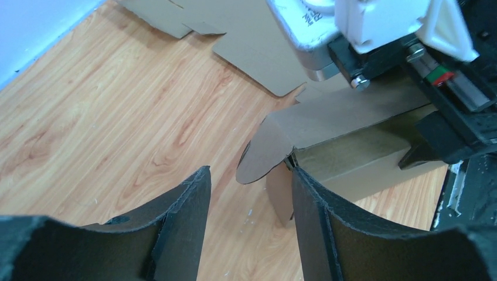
[request] The distance from the gripper fingertips to the paper box located at (344,134) is what, in cm? Use a full sentence.
[reply] The paper box located at (344,134) sits 6.5 centimetres from the gripper's fingertips.
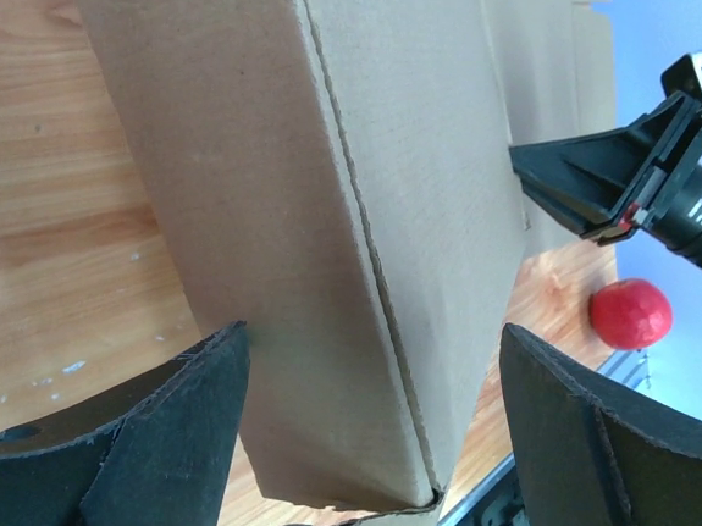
[request] The distance from the gripper fingertips to the brown cardboard box located at (302,83) is what, in cm? Use a full sentence.
[reply] The brown cardboard box located at (302,83) sits 6.9 centimetres from the gripper's fingertips.
